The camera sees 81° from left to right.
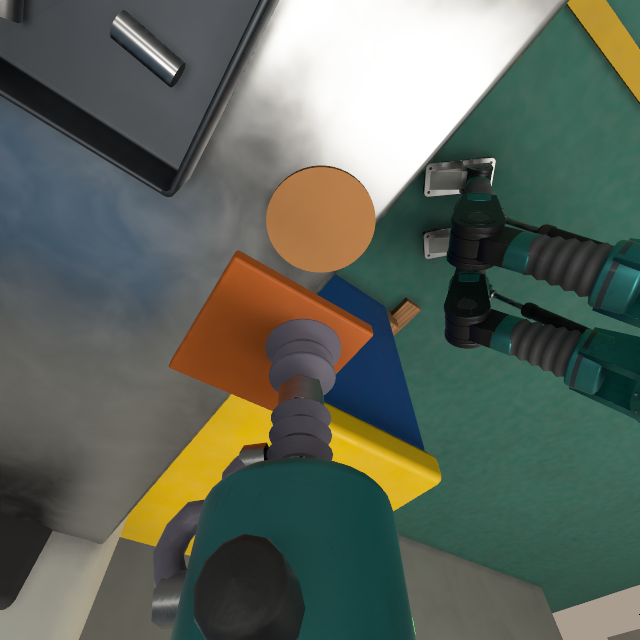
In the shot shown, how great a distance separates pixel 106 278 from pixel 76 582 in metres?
0.50

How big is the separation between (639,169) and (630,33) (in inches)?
14.16

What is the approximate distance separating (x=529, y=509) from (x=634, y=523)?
0.74 meters

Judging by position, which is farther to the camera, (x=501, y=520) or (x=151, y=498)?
(x=501, y=520)

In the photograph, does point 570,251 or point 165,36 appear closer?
point 165,36

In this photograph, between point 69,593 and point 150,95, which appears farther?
point 69,593

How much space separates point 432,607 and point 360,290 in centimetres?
203.0

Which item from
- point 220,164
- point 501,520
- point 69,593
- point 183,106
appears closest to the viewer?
point 183,106

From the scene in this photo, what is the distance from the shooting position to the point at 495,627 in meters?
2.36

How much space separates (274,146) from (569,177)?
1173 mm

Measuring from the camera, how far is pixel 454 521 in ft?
7.52

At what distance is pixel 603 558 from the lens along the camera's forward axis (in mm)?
2632

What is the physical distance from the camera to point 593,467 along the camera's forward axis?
1.97 m

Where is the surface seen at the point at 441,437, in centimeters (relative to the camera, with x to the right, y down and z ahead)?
(58.5, 56.5, 180.4)

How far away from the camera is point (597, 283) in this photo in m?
0.57

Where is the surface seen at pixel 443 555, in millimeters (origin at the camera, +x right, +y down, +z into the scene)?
(826, 1575, 2508)

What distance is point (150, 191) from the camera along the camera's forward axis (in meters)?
0.27

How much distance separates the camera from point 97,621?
127.4 centimetres

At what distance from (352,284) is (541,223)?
2.036 feet

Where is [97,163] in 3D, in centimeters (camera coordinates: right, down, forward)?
(-15.0, -10.6, 25.3)

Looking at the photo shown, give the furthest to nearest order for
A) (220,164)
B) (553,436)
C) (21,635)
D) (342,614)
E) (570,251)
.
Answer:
(553,436)
(570,251)
(21,635)
(220,164)
(342,614)

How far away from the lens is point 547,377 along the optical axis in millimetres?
1574

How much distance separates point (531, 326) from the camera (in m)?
0.76
